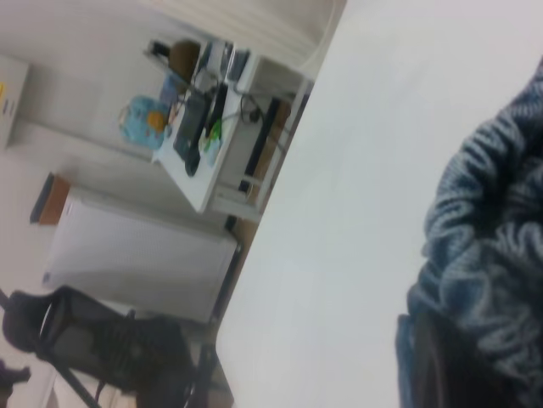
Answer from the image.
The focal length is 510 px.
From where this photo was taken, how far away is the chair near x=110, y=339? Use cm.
266
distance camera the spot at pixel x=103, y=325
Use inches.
106
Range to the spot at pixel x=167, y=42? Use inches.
108
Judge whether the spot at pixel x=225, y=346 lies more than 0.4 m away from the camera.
Yes
